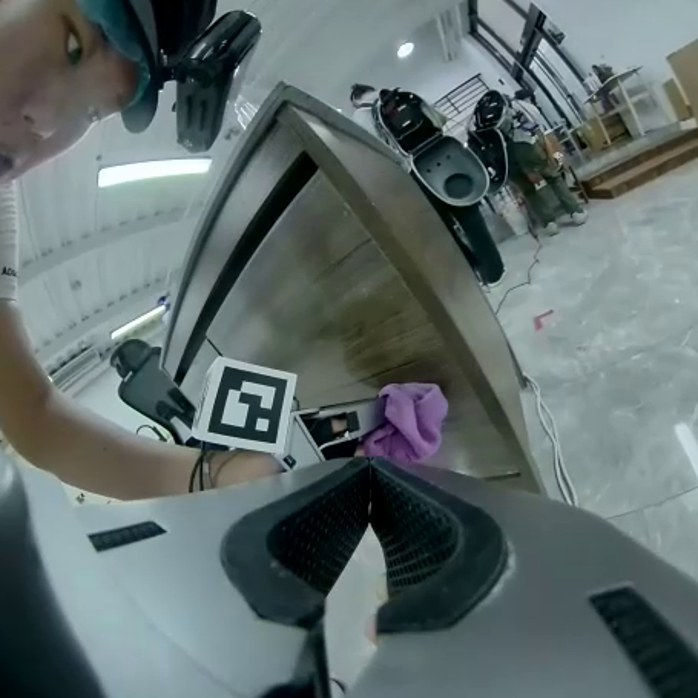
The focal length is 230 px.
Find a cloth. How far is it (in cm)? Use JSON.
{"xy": [407, 422], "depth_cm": 23.0}
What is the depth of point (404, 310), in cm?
22.1
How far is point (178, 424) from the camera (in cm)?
108.7
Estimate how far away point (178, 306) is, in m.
0.363
